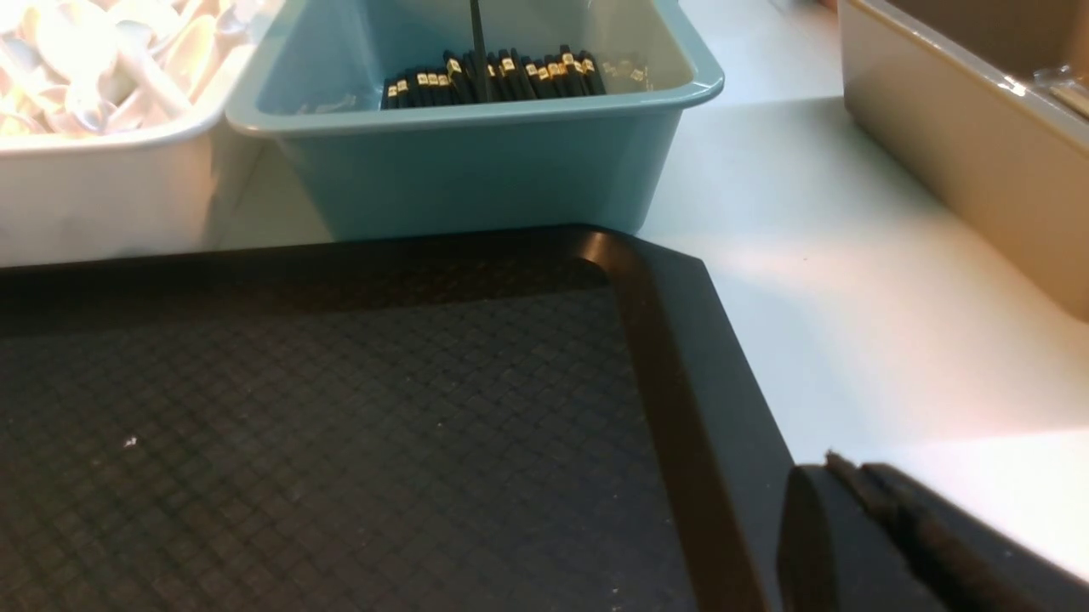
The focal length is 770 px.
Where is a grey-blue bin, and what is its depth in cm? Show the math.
Pixel: (477, 161)
Endpoints: (229, 119), (679, 119)
Span in pixels = 679 - 229 = 450 px
True span: about 20.1 cm
Distance from the camera = focal length * true span / span in pixels = 770 * 20.1 / 450 = 34.4 cm
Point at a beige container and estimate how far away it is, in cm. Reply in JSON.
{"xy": [971, 127], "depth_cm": 38.6}
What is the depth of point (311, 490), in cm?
28.2
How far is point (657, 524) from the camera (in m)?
0.265
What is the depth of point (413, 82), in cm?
57.1
